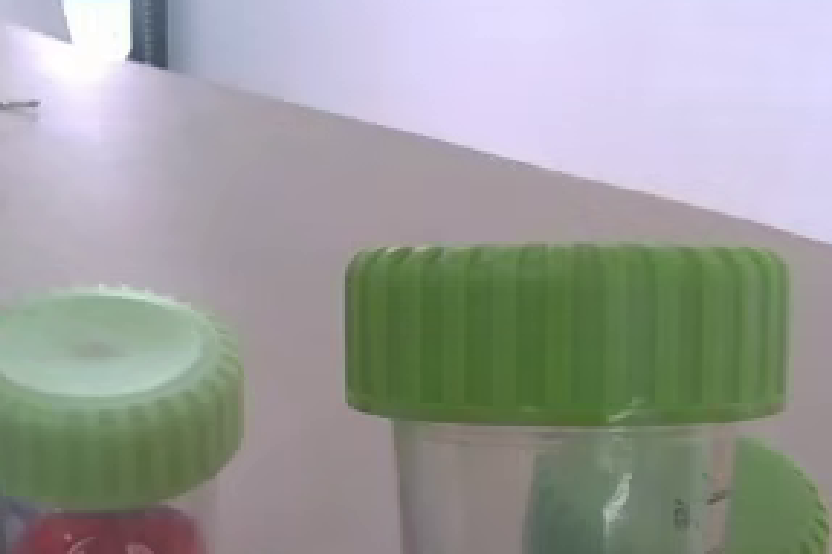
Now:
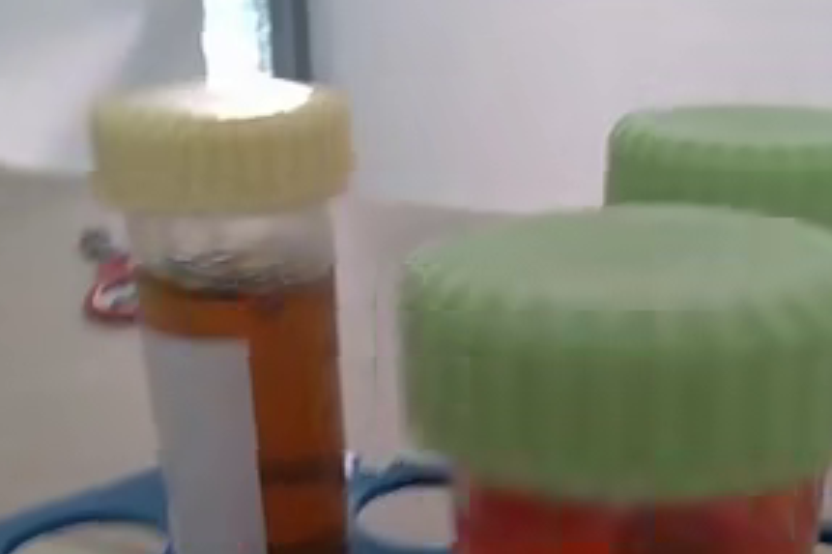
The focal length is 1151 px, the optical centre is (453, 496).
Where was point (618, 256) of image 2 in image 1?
moved
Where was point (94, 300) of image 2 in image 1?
out of view
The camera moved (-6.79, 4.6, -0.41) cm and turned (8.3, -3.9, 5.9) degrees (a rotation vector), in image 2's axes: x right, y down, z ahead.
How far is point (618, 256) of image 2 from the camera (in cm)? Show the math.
In image 1: it moved, so can't triangulate
Depth by eye ≈ 8.3 cm
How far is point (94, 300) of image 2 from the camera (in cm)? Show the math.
In image 1: out of view, so can't triangulate
Depth by eye ≈ 47.0 cm
